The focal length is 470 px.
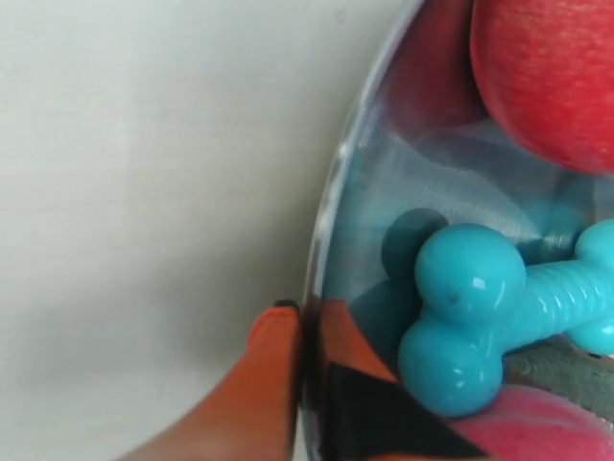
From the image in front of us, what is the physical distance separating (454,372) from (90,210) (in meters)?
0.108

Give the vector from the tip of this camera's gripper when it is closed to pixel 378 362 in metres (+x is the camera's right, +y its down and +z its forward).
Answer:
(0.012, -0.004, -0.032)

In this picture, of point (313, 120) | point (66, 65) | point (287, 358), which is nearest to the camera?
point (287, 358)

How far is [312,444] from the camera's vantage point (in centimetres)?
10.2

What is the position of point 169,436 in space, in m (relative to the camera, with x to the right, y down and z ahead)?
(-0.018, 0.030, 0.063)

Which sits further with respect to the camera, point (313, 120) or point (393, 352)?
point (313, 120)

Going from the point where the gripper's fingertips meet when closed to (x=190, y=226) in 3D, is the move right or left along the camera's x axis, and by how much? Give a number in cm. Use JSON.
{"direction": "left", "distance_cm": 3.8}

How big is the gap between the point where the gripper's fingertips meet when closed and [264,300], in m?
0.053

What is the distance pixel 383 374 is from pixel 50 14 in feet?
0.380

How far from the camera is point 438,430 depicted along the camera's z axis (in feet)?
0.218

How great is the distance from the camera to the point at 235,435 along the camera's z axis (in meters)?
0.063

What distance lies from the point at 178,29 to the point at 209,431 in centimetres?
11.4

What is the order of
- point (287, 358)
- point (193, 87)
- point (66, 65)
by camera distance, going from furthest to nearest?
point (193, 87)
point (66, 65)
point (287, 358)

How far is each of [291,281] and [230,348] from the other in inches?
1.24

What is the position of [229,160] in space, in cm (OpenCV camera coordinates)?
(-2.5, -1.6, 15.4)

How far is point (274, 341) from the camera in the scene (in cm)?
9.2

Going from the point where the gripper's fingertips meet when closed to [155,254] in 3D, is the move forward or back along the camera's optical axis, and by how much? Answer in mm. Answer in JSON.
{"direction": "forward", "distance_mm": 25}

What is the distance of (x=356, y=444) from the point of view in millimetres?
62

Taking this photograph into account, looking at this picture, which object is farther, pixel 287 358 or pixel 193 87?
pixel 193 87

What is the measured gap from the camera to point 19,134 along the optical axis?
11.9 centimetres

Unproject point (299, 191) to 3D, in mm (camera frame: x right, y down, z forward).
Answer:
(-2, -6, 172)

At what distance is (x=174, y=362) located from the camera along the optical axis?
153mm

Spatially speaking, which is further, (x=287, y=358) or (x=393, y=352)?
(x=393, y=352)

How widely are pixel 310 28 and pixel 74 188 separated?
9.4cm

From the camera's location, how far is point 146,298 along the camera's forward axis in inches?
5.68

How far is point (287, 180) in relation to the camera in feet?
0.553

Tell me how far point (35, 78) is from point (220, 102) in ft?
0.166
